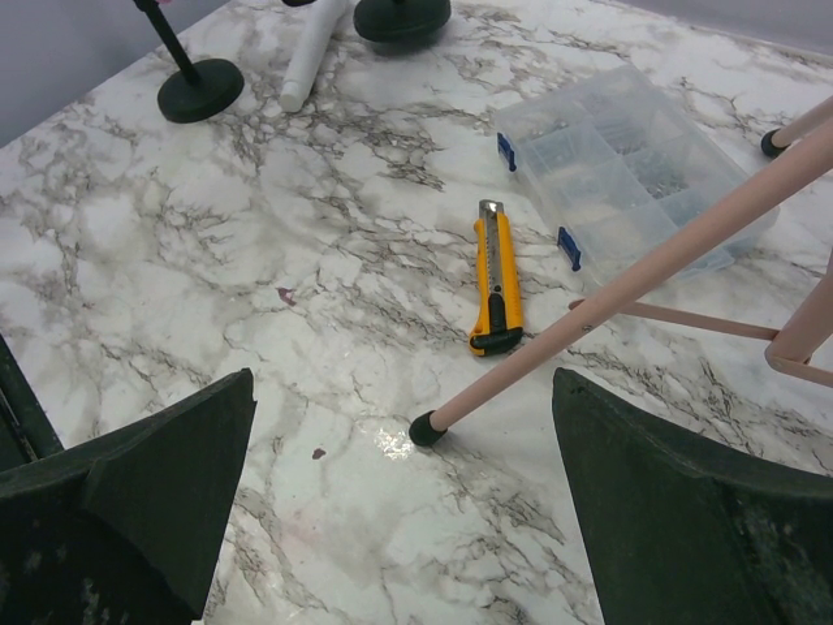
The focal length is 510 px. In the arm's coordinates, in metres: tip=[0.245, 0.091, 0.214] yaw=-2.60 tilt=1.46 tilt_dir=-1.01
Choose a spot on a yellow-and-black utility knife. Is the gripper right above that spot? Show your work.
Yellow-and-black utility knife: at (499, 331)
Where the gripper would land: (467, 527)
Gap right in the image ≈ 0.032 m
Gap up in the image ≈ 0.127 m
Image right, in the arm's axes = (cos(yaw), sin(yaw)) = (cos(-2.60), sin(-2.60)) = (-0.857, -0.516)
Image up, in the arm's axes = (-sin(yaw), cos(yaw)) = (0.516, -0.857)
Move = gap right × image right + gap up × image up = 0.032 × (-0.857, -0.516) + 0.127 × (0.516, -0.857) = (0.038, -0.125) m
Target = tip + move = (0.245, 0.091) + (0.038, -0.125) = (0.283, -0.034) m
Length of the move = √(0.038² + (-0.125)²) = 0.131 m
Lined up (within 0.02 m)? 0.131 ≥ 0.02, so no
